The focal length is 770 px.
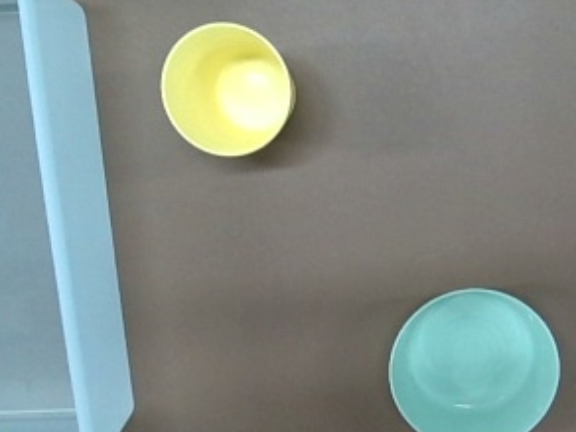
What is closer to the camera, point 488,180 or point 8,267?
point 488,180

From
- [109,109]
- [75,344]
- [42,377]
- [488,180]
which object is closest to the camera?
[75,344]

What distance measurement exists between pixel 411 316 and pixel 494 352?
2.71 inches

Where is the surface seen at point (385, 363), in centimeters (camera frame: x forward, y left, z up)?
(57.4, -7.4, -11.3)

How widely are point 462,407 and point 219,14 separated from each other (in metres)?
0.33

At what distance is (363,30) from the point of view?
1.760 ft

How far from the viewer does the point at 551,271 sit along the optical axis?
1.776 feet

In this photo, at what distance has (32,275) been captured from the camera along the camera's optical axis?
1.983 ft

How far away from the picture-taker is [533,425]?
1.711 ft

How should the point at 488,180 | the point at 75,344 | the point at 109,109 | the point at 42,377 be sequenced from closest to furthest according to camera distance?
the point at 75,344, the point at 488,180, the point at 109,109, the point at 42,377

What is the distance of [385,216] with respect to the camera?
1.823 ft

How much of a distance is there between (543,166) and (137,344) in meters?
0.33

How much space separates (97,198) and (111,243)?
3.9 centimetres

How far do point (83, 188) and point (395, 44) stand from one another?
0.753 ft

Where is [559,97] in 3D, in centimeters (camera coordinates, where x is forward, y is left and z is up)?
(51.9, -18.8, 8.3)

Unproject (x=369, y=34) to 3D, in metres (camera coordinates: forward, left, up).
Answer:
(0.536, -0.057, 0.123)

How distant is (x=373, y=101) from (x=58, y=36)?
202 millimetres

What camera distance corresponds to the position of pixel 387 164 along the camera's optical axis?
54.9cm

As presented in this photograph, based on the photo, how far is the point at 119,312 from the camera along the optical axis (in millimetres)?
589

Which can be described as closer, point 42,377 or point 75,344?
point 75,344

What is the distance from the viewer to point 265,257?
1.889ft

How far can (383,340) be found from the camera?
0.57 meters

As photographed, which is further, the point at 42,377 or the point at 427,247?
the point at 42,377
